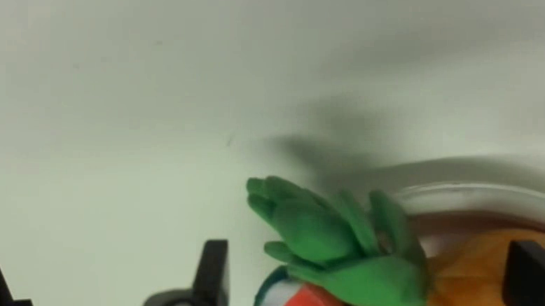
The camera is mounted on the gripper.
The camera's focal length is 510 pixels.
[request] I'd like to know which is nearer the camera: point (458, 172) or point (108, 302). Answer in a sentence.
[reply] In this photo, of point (458, 172) and point (108, 302), the one closer to the camera is point (458, 172).
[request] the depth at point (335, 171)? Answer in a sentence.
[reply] The estimated depth of point (335, 171) from the camera is 24.1 cm.
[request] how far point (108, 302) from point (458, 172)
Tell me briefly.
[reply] From point (108, 302) to point (458, 172) it is 23.0 cm.
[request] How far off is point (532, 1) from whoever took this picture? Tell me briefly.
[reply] The range from the camera to point (532, 1) is 19.3 cm.
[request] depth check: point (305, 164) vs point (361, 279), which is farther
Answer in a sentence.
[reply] When point (305, 164) and point (361, 279) are compared by camera distance, the farther is point (305, 164).
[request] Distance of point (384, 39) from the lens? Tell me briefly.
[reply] Point (384, 39) appears at a camera distance of 21.5 cm.
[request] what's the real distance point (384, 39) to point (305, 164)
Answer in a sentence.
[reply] Measured point to point, point (384, 39) and point (305, 164) are 6.7 cm apart.
